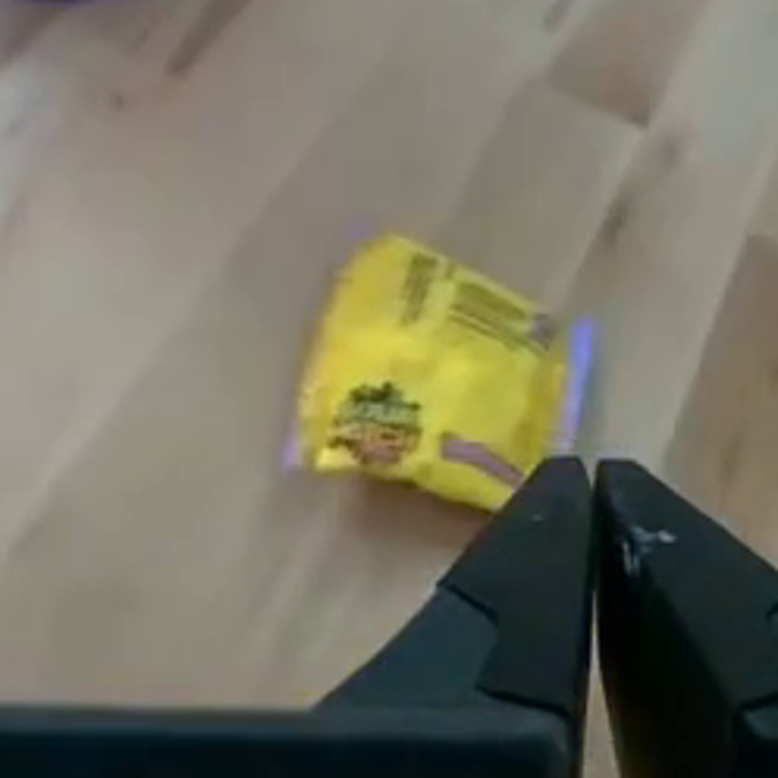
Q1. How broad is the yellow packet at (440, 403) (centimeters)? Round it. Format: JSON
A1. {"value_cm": 7}

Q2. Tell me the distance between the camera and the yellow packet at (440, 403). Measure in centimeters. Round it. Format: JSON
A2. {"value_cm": 25}

